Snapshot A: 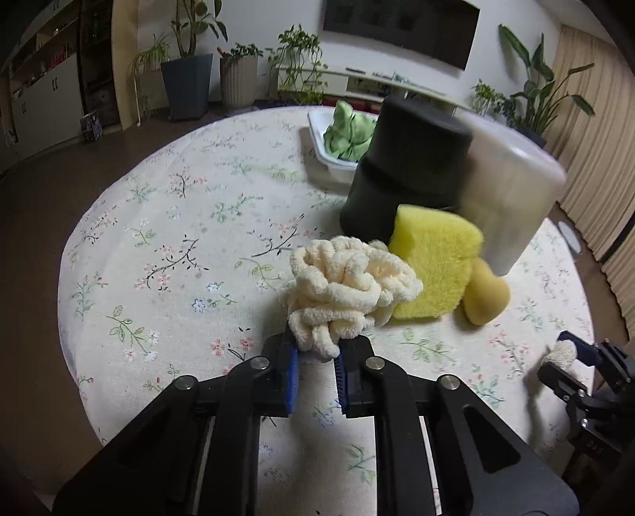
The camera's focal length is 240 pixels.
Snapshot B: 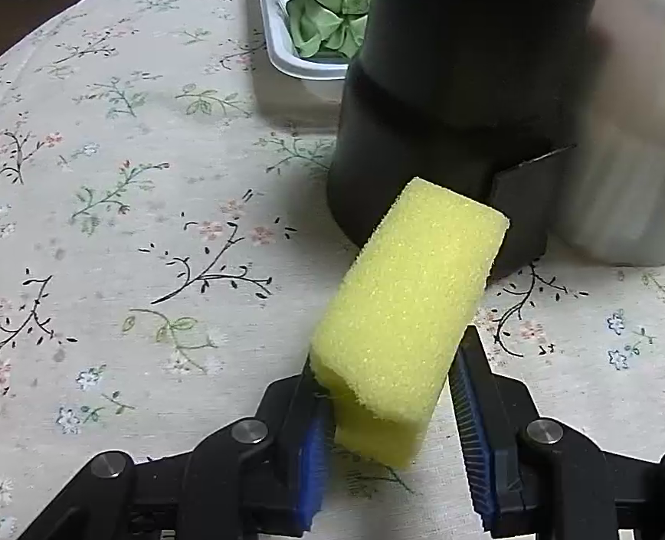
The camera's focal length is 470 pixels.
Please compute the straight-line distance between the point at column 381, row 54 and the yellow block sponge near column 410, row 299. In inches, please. 3.1 inches
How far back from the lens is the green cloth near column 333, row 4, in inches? 8.6 inches
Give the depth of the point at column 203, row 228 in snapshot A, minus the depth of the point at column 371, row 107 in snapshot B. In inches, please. 1.8 inches
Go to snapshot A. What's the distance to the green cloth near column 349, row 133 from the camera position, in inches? 9.7 inches
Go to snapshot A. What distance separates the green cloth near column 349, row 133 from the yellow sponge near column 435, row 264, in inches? 7.4 inches
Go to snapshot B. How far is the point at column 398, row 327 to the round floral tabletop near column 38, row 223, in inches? 6.8 inches
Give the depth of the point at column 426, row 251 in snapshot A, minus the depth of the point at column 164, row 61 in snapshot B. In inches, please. -5.1 inches
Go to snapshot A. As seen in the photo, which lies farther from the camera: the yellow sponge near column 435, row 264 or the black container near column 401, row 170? the black container
